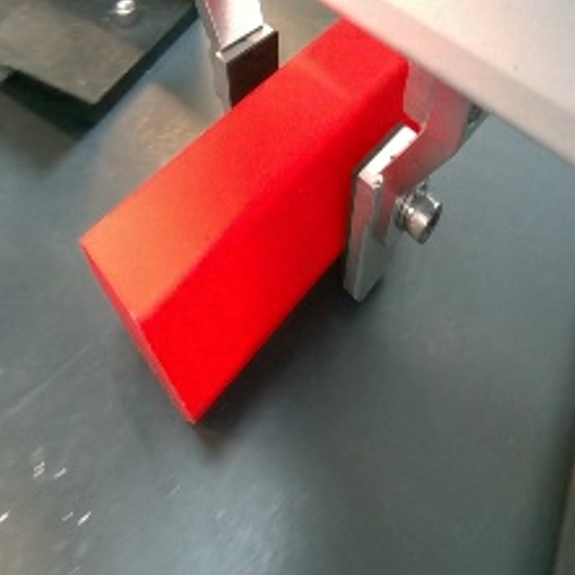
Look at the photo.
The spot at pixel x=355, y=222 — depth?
0.128 meters
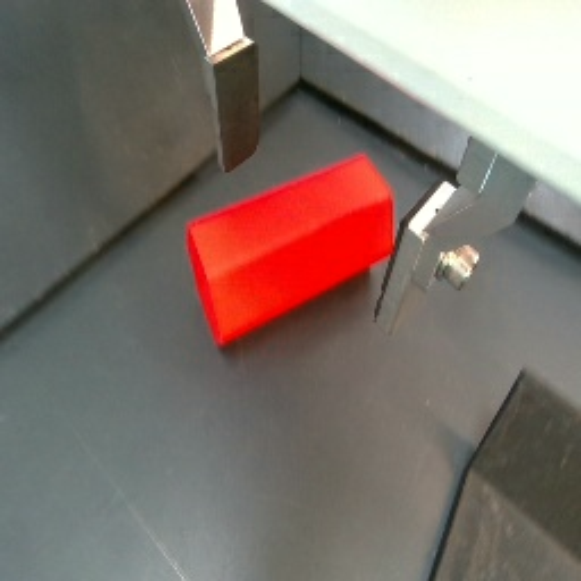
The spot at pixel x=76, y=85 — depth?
0.194 meters
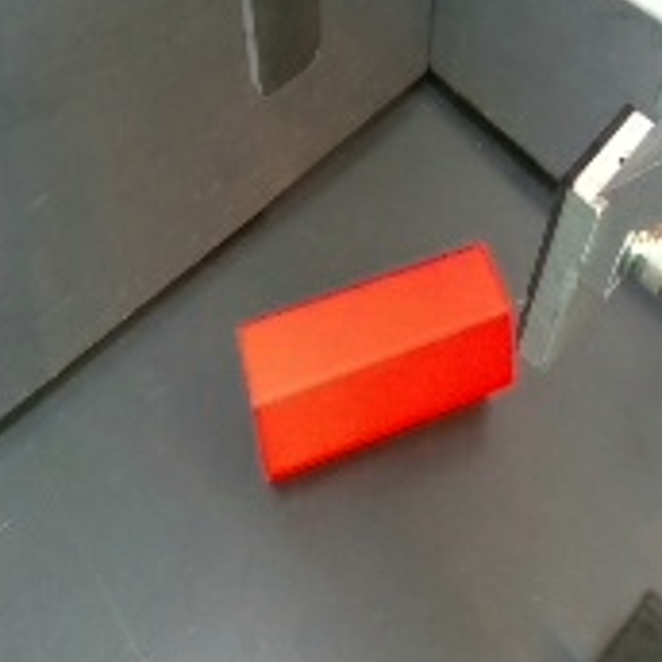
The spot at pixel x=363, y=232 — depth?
0.302 meters
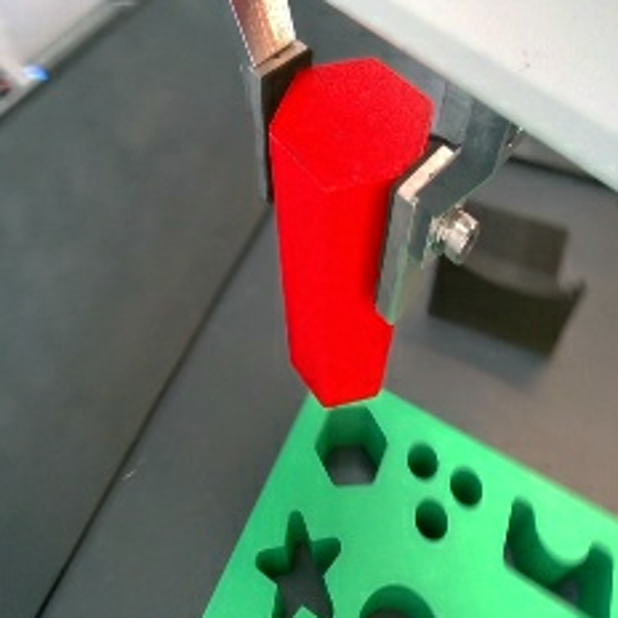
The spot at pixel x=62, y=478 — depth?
0.325 meters
